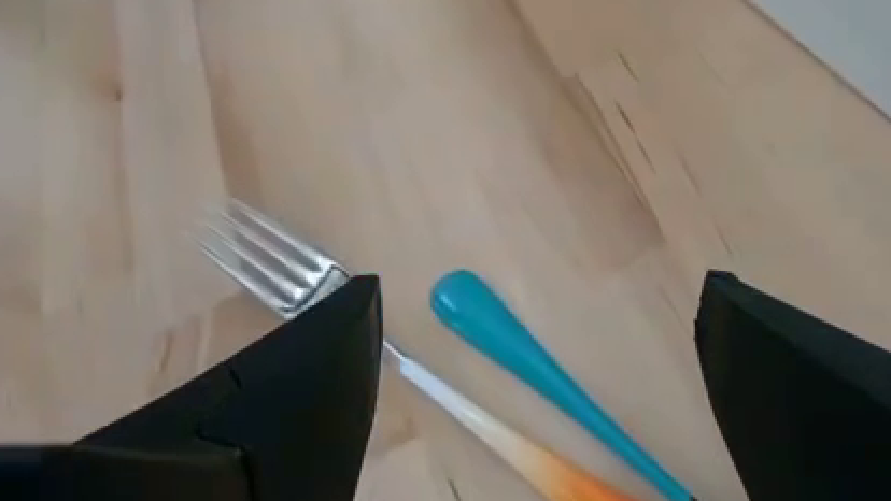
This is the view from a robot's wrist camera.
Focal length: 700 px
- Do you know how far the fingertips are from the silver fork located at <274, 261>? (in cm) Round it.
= 17
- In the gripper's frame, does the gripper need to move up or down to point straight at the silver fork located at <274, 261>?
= down
